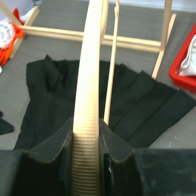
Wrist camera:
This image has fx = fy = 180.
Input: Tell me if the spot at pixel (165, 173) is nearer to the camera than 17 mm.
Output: No.
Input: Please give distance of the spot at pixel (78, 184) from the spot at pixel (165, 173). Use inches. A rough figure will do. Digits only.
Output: 3
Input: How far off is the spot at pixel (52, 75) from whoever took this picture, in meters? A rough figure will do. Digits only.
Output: 0.61
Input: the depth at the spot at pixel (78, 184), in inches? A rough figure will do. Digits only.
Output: 4
